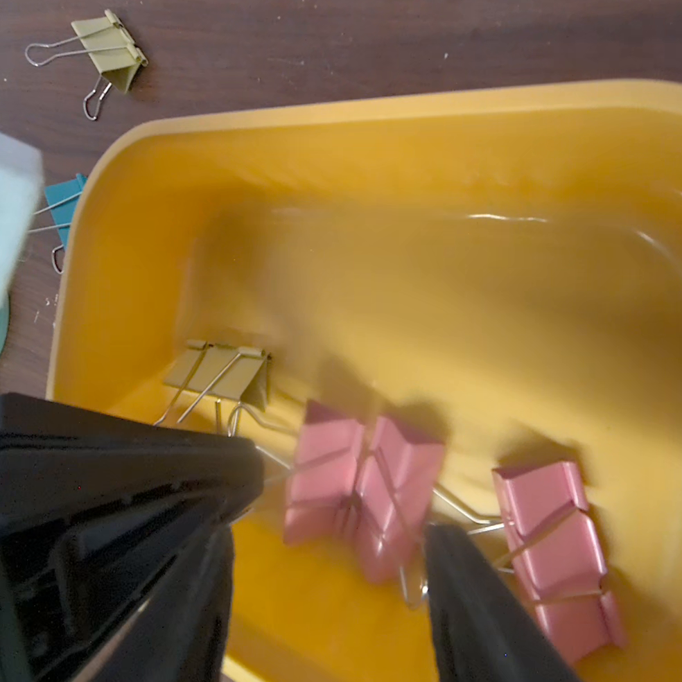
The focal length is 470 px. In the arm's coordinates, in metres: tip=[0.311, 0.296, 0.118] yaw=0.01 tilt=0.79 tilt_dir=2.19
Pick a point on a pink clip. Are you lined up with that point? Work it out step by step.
Pink clip: at (400, 468)
Spot straight below the gripper: (429, 474)
Offset right in the image ~ -0.009 m
Offset up in the image ~ 0.002 m
Image right, in the arm's axes = (cos(yaw), sin(yaw)) = (cos(0.01), sin(0.01)) = (1.000, 0.010)
Image up, in the arm's axes = (-sin(yaw), cos(yaw)) = (-0.010, 1.000)
Move = offset right * image right + offset up * image up = -0.009 * (1.000, 0.010) + 0.002 * (-0.010, 1.000) = (-0.009, 0.002) m
New position = tip + move = (0.311, 0.296) + (-0.009, 0.002) = (0.302, 0.298) m
Distance to move = sqrt((-0.009)**2 + 0.002**2) = 0.009 m
Lined up (within 0.02 m)? 0.009 < 0.02, so yes
